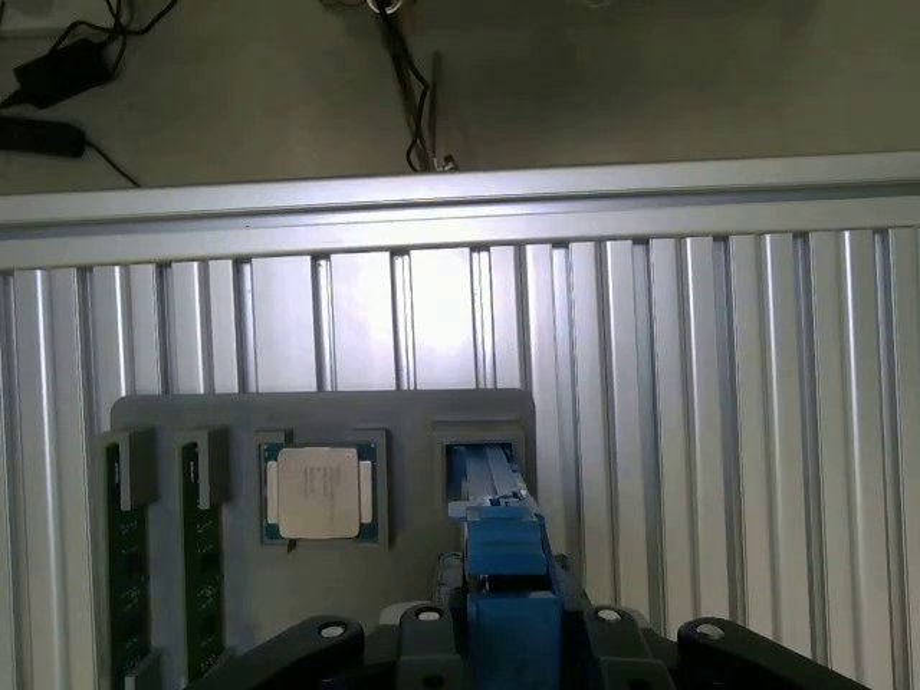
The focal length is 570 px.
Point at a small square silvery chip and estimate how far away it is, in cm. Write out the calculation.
Location: (318, 477)
Edge pixels: (318, 447), (318, 538)
Apparent size = 538 − 447 = 91 px
True size ≈ 4.1 cm
Depth = focal length × true size ÷ apparent size = 570 × 4.1 ÷ 91 = 25.7 cm
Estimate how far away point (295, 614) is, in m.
0.27
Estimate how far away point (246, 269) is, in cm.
28.2
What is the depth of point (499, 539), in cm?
11.2
